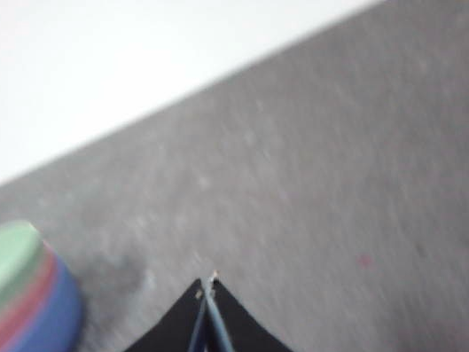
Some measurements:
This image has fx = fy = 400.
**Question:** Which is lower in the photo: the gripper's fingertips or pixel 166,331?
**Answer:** pixel 166,331

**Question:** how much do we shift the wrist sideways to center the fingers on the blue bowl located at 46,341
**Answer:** 13.0 centimeters left

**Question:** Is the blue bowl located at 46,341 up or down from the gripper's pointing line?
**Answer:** down

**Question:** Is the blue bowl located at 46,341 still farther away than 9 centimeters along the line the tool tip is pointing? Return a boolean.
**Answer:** true

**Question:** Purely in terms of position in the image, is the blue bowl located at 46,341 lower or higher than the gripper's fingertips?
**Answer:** lower

